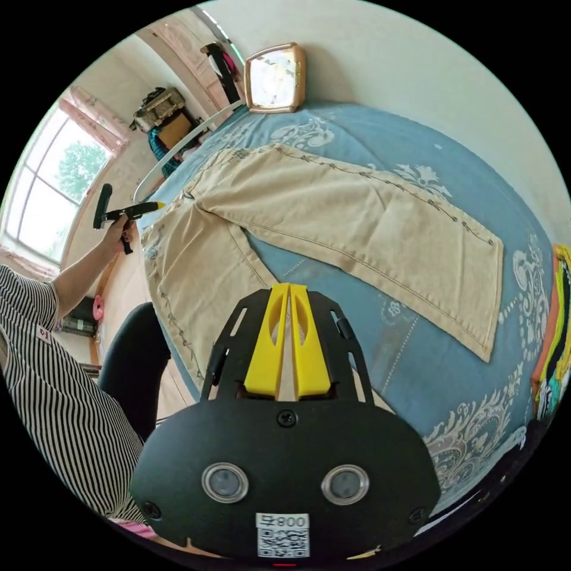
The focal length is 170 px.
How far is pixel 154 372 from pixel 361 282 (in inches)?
22.30

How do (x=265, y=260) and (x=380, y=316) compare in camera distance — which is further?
(x=265, y=260)

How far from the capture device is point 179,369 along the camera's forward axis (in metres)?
0.299

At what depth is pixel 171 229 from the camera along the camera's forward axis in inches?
16.52

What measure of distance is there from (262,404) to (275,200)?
359 mm

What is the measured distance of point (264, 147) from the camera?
1.279 feet

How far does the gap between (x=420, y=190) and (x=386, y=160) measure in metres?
0.113

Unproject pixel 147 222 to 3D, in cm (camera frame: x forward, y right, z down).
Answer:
(55.6, -64.0, -31.3)

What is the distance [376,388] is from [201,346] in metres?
0.310

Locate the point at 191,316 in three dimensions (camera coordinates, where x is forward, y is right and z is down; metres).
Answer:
(0.315, -0.204, 0.053)

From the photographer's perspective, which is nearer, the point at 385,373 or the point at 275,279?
the point at 385,373

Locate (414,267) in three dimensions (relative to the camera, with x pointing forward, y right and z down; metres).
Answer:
(0.213, 0.195, -0.036)

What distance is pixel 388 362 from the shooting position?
19.6 centimetres

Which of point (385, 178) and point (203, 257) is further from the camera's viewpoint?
point (203, 257)

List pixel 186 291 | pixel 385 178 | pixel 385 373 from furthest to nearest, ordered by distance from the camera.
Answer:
pixel 186 291
pixel 385 178
pixel 385 373

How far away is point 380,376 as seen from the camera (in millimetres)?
194

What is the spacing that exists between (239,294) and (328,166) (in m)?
0.341

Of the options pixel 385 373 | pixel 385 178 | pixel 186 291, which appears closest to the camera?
pixel 385 373

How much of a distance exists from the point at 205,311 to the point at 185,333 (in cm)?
7.1

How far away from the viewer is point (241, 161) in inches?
16.09

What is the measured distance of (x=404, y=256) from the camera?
8.74 inches

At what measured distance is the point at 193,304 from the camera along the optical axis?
1.058 ft

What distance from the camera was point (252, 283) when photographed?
0.954 ft
